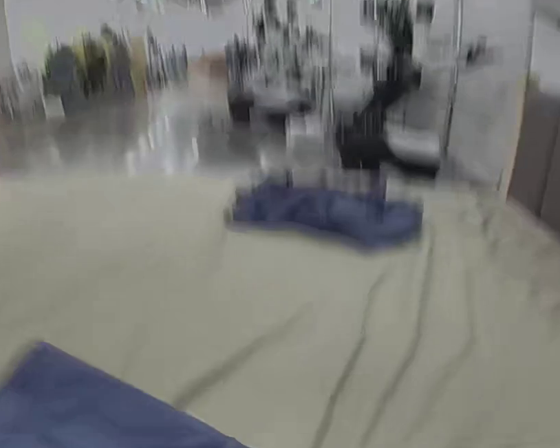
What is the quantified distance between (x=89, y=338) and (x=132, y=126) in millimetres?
2739

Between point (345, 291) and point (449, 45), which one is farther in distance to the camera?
point (449, 45)

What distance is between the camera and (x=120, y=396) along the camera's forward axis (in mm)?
243

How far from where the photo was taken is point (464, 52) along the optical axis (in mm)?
2951

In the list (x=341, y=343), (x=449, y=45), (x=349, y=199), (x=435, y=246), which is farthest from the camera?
(x=449, y=45)

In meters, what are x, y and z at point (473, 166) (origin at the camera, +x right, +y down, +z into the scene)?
(1.383, -0.446, 2.630)

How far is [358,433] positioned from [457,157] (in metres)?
2.857

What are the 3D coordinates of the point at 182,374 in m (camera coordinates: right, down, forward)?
(-0.074, 0.119, 0.286)

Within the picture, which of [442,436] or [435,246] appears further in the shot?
[435,246]

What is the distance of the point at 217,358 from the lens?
308mm

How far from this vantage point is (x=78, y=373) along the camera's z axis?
25.4 cm

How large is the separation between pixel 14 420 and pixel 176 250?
0.267 m

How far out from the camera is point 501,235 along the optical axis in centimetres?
61.1

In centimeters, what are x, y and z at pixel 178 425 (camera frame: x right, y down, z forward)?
(-6.6, 13.9, 23.9)

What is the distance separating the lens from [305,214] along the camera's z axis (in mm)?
568

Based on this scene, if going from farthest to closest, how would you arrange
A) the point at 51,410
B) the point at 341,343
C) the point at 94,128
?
1. the point at 94,128
2. the point at 341,343
3. the point at 51,410

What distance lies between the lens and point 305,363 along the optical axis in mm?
319

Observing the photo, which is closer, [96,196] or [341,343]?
[341,343]

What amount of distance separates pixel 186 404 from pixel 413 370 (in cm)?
20.3

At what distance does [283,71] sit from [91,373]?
3.995m

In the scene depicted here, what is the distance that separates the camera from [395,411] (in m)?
0.288

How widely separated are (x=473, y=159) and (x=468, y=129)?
0.364 metres

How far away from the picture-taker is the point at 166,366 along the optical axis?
11.43 inches
